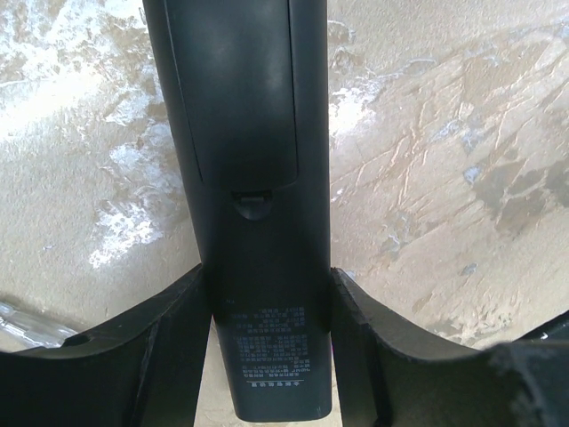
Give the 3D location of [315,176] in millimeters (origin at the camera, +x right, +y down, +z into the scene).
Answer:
(8, -12, 107)

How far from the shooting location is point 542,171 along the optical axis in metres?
0.17

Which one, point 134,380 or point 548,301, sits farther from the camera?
point 548,301

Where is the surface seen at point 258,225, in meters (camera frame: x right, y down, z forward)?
(-0.010, 0.003, 0.112)

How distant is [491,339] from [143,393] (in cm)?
20.7

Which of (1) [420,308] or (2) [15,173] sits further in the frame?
(1) [420,308]

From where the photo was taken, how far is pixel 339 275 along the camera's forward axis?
0.13 m

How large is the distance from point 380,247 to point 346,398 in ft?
0.25

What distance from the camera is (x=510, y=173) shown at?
0.545ft

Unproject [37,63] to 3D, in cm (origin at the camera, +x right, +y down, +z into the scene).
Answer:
(-8.2, -5.0, 11.2)

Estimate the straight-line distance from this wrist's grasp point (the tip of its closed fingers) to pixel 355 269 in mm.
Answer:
44

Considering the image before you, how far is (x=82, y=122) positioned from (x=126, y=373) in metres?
0.09

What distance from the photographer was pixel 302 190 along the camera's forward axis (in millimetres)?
108

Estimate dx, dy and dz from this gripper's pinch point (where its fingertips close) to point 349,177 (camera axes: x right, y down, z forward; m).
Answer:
(0.034, -0.041, 0.001)

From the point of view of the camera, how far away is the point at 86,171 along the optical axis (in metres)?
0.13

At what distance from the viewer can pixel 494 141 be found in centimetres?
15.8

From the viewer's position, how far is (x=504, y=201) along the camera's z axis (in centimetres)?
17.1

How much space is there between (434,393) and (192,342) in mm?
83

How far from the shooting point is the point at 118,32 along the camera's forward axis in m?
0.11

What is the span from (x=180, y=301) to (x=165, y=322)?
0.53 inches

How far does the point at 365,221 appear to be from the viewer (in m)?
0.16

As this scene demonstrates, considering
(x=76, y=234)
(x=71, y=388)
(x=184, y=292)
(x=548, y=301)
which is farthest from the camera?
(x=548, y=301)

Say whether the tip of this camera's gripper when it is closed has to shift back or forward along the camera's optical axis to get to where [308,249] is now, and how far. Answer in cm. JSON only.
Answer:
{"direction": "back", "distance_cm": 3.0}

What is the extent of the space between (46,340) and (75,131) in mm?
88

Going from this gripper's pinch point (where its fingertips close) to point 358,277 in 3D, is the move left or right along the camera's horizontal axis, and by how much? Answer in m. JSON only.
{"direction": "right", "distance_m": 0.042}

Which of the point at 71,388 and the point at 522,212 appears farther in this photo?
the point at 522,212

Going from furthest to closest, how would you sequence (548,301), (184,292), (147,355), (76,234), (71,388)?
(548,301), (76,234), (184,292), (147,355), (71,388)
